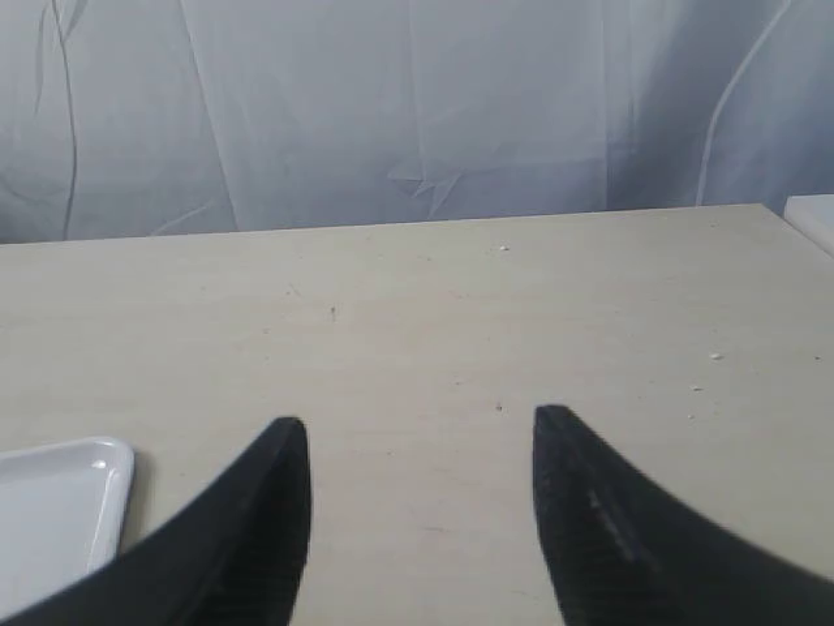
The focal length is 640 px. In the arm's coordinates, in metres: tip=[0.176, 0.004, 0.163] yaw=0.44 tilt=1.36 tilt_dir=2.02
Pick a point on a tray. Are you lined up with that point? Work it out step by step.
Tray: at (52, 510)
Spot straight below the gripper: below the picture
Error right in the picture ≈ -0.205 m
Error up in the picture ≈ 0.154 m
Picture right, in the arm's axes = (cos(yaw), sin(yaw)) = (cos(0.44), sin(0.44)) = (0.905, 0.426)
Picture up, in the arm's axes = (-sin(yaw), cos(yaw)) = (-0.426, 0.905)
Move = error right × picture right + error up × picture up = -0.205 × (0.905, 0.426) + 0.154 × (-0.426, 0.905) = (-0.251, 0.052) m
Target = tip + move = (0.176, 0.004) + (-0.251, 0.052) = (-0.075, 0.056) m
Distance to move = √((-0.251)² + 0.052²) = 0.256 m
Lined up (within 0.02 m)? 0.256 ≥ 0.02, so no
